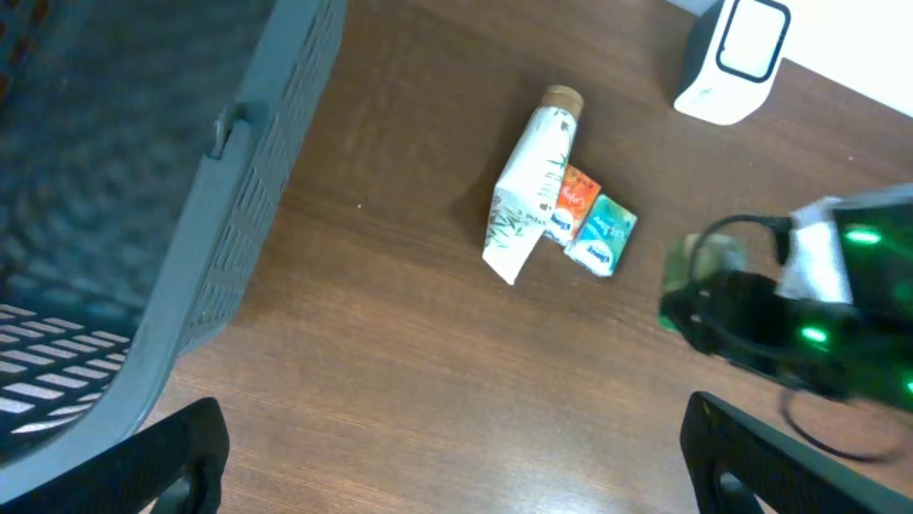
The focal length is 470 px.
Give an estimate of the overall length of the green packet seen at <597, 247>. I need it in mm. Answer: About 76 mm.
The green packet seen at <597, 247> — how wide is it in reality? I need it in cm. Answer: About 5.0 cm.
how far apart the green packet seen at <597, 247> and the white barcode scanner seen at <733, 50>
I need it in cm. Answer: About 27.5 cm.
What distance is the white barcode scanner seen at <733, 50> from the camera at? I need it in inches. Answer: About 20.2 in.
